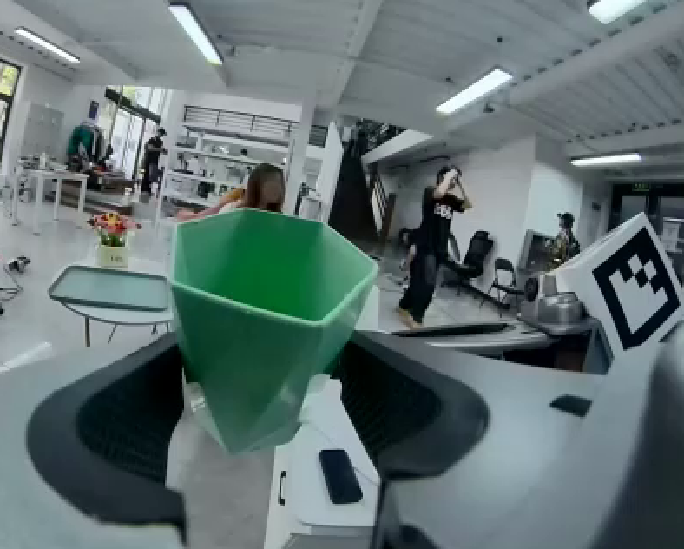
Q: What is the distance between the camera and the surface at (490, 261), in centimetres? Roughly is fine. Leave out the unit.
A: 462
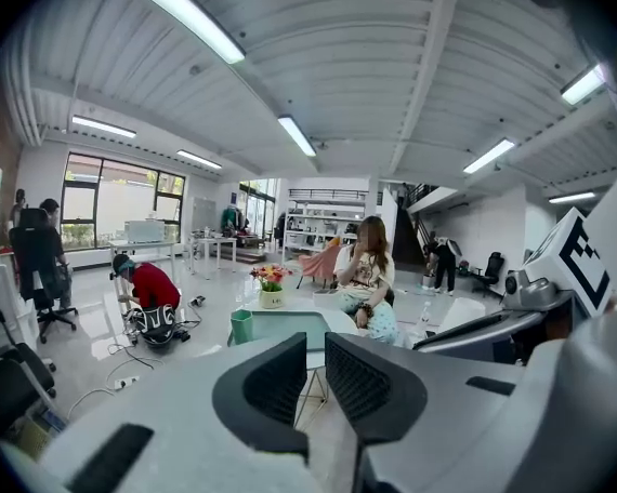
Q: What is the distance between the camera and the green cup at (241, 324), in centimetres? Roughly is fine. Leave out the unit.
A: 40
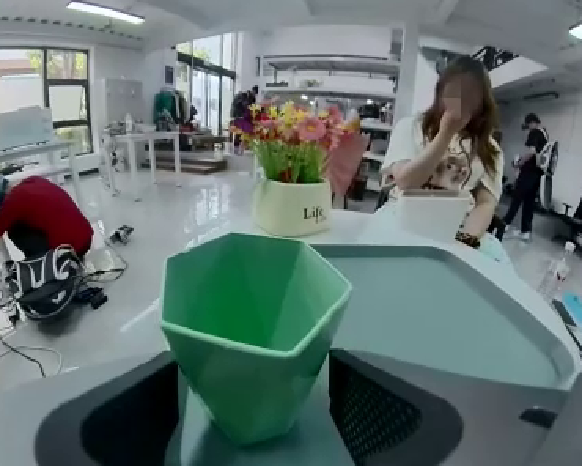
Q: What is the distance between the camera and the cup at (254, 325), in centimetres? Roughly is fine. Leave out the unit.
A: 11
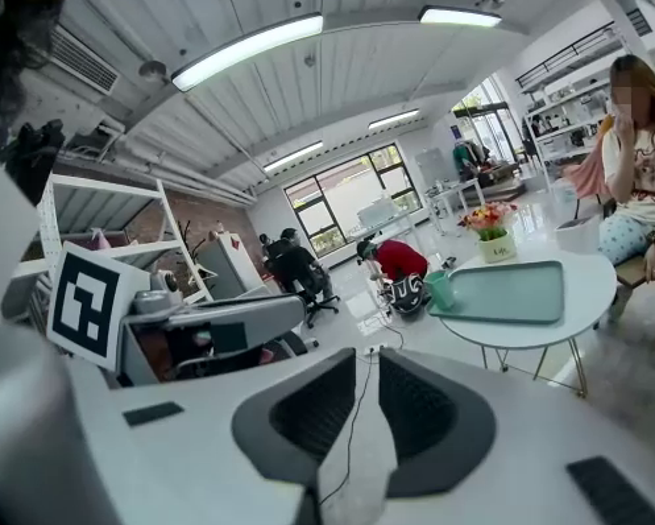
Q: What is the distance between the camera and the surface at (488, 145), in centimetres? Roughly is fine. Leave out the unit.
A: 356
